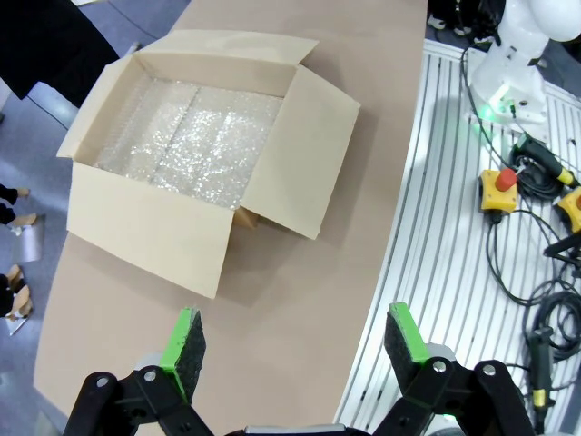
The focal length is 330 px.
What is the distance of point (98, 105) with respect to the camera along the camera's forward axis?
0.54 metres

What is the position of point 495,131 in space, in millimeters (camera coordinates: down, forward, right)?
(-222, 668, 497)

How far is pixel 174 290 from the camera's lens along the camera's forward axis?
20.19 inches

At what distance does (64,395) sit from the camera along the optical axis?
0.48 m

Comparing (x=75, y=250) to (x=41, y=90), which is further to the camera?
(x=41, y=90)

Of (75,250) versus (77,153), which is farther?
(75,250)

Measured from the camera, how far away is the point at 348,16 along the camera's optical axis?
0.63 m

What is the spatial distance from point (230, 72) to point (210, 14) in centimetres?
29.4

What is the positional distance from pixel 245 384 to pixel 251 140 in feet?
1.31

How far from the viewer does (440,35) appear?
1.60 m

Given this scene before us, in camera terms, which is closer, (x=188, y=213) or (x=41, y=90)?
(x=188, y=213)

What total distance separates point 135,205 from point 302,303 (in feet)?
0.97

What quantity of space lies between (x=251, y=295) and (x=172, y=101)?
0.41 meters

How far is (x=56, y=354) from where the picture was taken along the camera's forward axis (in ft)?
1.67

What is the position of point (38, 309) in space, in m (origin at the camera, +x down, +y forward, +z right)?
(0.527, 1.542, -1.539)

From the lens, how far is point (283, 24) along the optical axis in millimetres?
641

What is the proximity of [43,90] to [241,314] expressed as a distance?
2.90 meters

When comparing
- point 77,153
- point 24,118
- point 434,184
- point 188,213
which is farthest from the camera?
point 24,118

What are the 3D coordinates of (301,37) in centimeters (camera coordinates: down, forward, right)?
(-39.3, 62.2, 2.5)

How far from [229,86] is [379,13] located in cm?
38.5

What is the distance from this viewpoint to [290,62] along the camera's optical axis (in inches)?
19.22

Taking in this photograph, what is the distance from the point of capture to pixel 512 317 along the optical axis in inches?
21.83

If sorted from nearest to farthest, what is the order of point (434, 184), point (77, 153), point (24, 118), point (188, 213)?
point (188, 213) < point (77, 153) < point (434, 184) < point (24, 118)
